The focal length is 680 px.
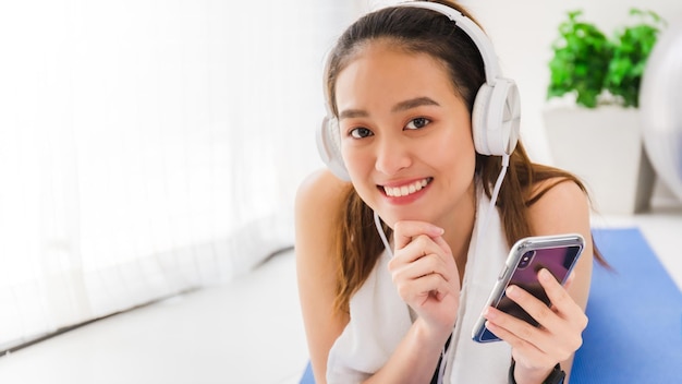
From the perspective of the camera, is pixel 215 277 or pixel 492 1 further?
pixel 492 1

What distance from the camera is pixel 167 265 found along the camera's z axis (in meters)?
1.91

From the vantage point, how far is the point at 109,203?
5.64 ft

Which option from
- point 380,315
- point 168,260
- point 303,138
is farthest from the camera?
point 303,138

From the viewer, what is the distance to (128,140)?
1.73m

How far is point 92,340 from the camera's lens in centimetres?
163

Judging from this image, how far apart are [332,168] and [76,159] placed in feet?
2.83

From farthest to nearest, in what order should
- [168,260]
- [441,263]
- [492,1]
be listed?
[492,1] > [168,260] > [441,263]

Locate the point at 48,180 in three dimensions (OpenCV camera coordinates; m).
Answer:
(-0.66, -0.03, 1.54)

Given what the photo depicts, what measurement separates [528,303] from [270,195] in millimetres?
1659

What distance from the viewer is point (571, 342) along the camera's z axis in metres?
0.77

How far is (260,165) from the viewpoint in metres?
2.27

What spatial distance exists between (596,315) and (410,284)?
37.2 inches

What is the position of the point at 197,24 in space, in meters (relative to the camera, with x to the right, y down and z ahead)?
(-0.40, -0.47, 1.92)

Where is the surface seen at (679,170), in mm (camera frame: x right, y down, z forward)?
(1105, -69, 2238)

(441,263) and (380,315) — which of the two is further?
(380,315)

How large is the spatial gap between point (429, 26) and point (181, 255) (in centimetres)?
127

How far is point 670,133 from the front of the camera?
7.25ft

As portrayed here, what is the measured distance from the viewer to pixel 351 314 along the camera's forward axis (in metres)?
1.10

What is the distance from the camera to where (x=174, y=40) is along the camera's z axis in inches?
72.4

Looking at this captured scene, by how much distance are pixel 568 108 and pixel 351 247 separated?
6.52ft

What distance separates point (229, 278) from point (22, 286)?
684 mm

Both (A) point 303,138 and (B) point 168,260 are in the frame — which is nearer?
(B) point 168,260
